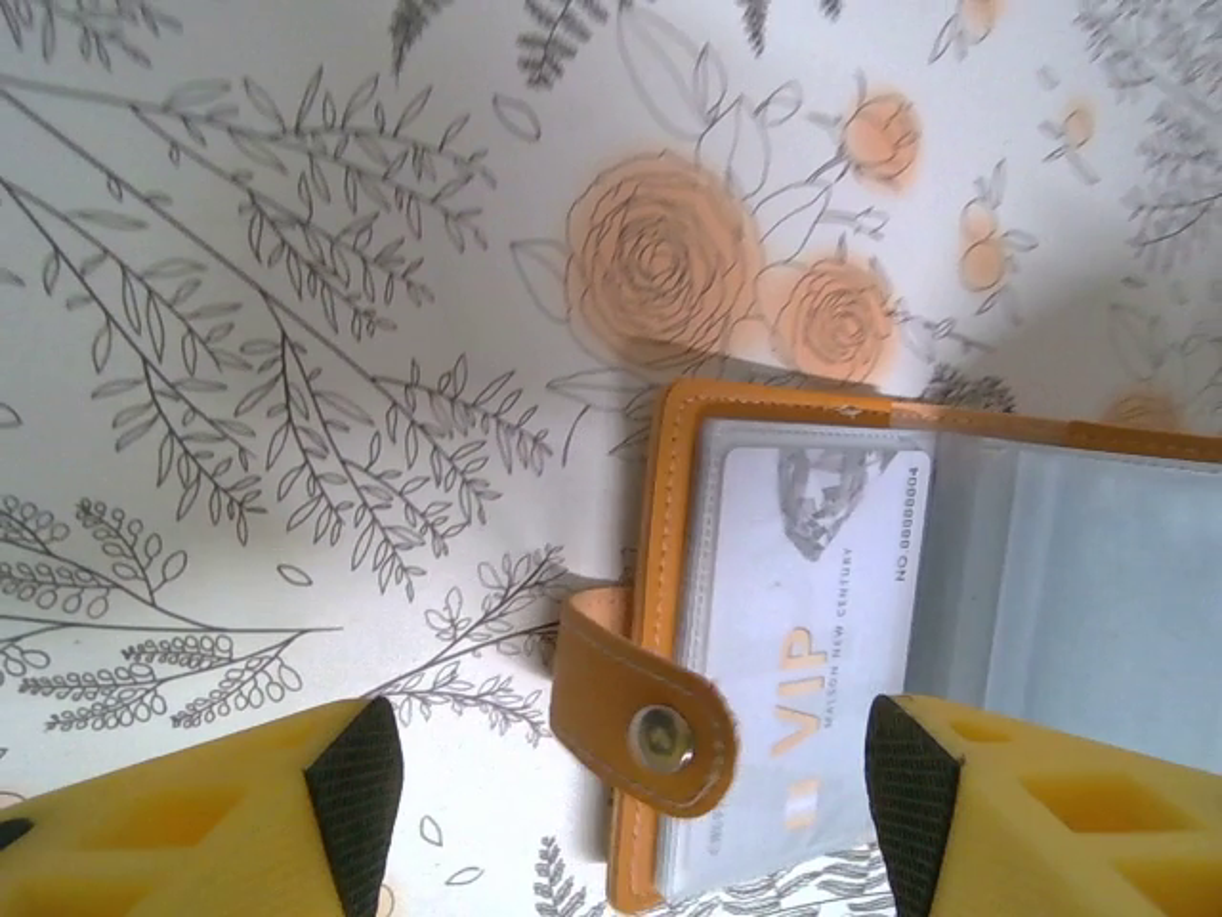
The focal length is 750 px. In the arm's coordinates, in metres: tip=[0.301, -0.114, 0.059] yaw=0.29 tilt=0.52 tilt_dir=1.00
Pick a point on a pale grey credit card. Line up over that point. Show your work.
Pale grey credit card: at (802, 612)
Where the gripper would land: (550, 645)
Gap right in the image ≈ 0.053 m
Gap up in the image ≈ -0.002 m
Image right, in the arm's axes = (cos(yaw), sin(yaw)) = (cos(0.29), sin(0.29)) = (0.958, 0.286)
Image up, in the arm's axes = (-sin(yaw), cos(yaw)) = (-0.286, 0.958)
Move = gap right × image right + gap up × image up = 0.053 × (0.958, 0.286) + (-0.002) × (-0.286, 0.958) = (0.051, 0.013) m
Target = tip + move = (0.301, -0.114) + (0.051, 0.013) = (0.352, -0.101) m
Distance to move = √(0.051² + 0.013²) = 0.053 m
Lined up before the move (within 0.02 m)? 0.053 ≥ 0.02, so no
